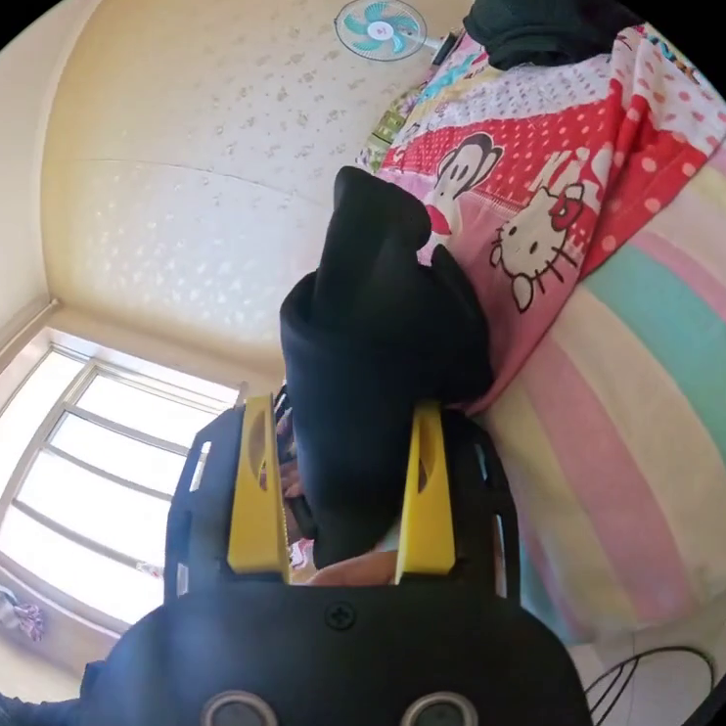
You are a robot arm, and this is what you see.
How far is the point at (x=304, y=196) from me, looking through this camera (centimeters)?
around 135.1 cm
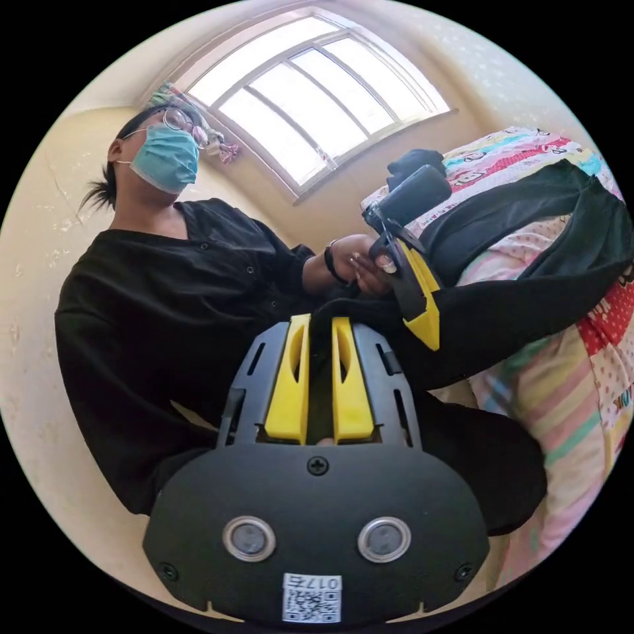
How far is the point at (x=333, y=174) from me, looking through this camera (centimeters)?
around 127.2 cm
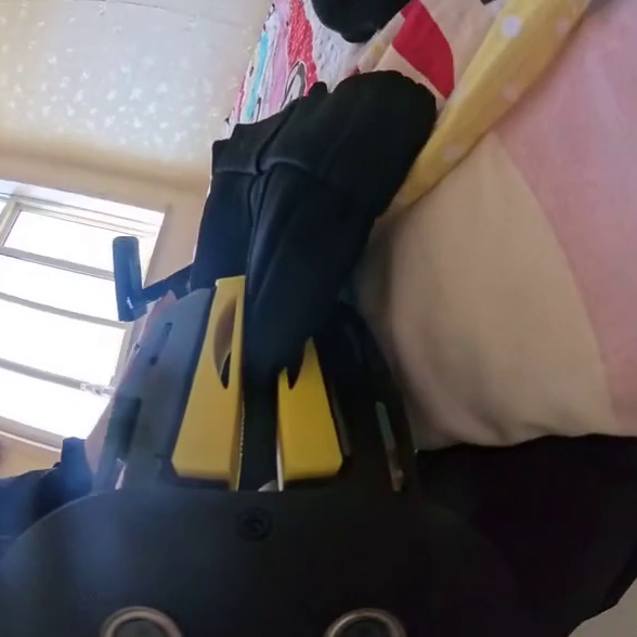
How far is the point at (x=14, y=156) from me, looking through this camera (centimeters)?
around 137.0 cm
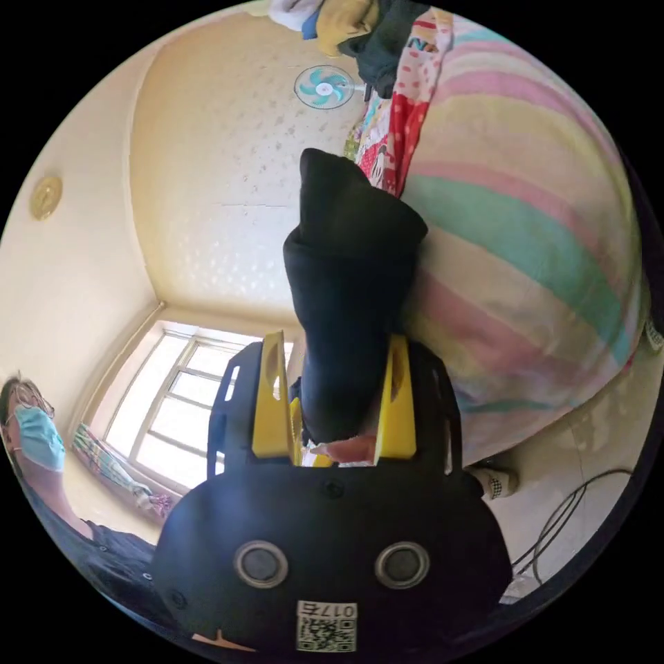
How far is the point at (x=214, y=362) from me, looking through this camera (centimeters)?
around 202.7 cm
